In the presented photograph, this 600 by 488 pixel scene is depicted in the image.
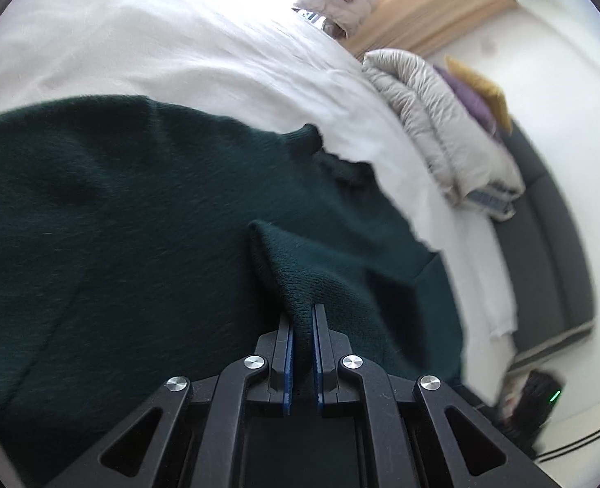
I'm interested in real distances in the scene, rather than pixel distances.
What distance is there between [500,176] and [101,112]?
1191 millimetres

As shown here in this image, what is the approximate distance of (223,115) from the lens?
17.5 cm

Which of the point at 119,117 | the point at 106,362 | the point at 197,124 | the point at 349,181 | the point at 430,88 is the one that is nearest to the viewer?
the point at 106,362

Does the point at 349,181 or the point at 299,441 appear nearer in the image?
the point at 299,441

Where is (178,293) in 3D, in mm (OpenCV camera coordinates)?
(-57, 23, 108)

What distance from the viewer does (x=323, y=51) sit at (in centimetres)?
60.4

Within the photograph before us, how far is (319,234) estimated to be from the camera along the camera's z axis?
0.632ft

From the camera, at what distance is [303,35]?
0.561m

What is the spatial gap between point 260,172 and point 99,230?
4.48 inches

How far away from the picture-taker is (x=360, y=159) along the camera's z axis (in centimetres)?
33.5

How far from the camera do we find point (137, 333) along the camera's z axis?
0.089 m

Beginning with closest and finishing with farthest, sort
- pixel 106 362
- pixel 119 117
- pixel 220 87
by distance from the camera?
pixel 106 362 < pixel 119 117 < pixel 220 87

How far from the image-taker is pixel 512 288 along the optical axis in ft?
3.072

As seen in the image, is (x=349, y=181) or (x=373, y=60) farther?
(x=373, y=60)

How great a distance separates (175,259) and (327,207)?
0.454ft

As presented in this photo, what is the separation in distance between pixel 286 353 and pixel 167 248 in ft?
0.243

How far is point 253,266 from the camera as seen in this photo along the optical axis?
13.9cm

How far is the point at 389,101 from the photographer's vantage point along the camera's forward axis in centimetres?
99.5

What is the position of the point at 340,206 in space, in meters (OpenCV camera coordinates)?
(0.037, -0.035, 0.233)

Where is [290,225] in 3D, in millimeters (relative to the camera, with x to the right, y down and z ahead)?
(-7, -13, 176)

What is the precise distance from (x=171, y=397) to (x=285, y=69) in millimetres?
395

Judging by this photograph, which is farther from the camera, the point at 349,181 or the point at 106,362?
the point at 349,181

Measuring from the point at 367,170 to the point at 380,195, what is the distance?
0.036 meters
